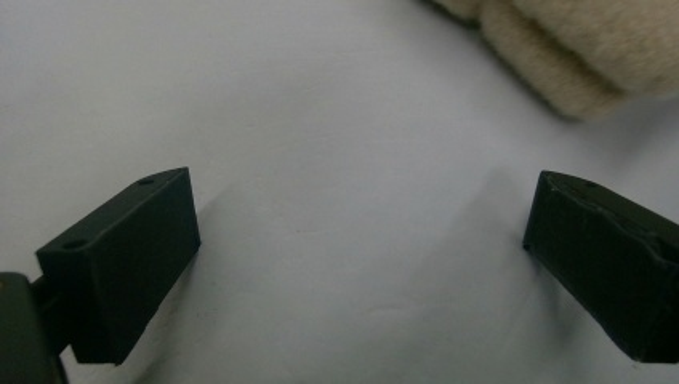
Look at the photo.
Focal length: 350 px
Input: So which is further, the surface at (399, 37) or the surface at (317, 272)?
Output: surface at (399, 37)
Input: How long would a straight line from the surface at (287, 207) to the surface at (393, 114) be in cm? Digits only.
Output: 4.8
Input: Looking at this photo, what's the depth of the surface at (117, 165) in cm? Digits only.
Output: 10.6
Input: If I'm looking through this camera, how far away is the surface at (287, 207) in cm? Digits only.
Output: 10.2
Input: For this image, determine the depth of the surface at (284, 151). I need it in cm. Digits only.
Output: 11.0
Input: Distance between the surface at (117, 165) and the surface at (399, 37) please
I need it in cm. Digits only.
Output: 10.8
